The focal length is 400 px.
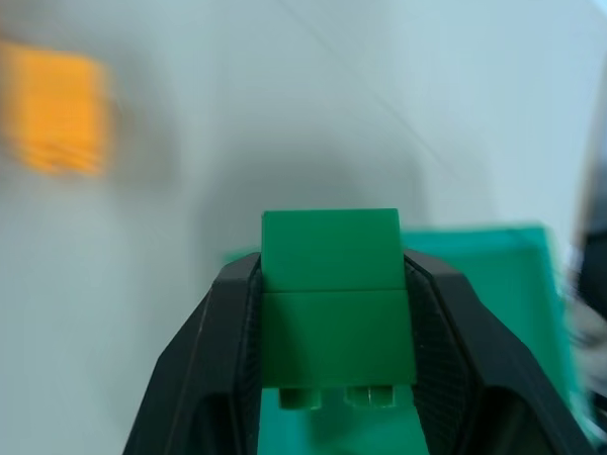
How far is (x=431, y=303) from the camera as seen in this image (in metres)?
0.070

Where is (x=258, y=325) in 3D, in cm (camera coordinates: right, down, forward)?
(-0.9, 1.9, 7.7)

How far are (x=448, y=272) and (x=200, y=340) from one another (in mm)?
48

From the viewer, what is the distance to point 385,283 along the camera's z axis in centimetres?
8.3

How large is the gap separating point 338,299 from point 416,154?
0.828 feet

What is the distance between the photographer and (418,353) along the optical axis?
0.077m

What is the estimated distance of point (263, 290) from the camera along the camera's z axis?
84 mm

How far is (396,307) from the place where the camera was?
0.268 ft

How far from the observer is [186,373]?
6.1 cm

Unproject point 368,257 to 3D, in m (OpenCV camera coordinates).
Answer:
(0.014, 0.006, 0.085)

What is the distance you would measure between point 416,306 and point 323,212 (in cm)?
2.8

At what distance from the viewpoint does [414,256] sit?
0.088 metres

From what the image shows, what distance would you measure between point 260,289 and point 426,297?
0.108ft

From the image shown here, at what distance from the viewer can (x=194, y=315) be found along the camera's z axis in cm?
6.8

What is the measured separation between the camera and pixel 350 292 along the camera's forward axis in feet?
0.272

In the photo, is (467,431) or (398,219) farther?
(398,219)

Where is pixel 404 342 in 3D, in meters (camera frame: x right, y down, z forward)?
(0.020, 0.023, 0.080)

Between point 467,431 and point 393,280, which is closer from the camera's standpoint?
point 467,431
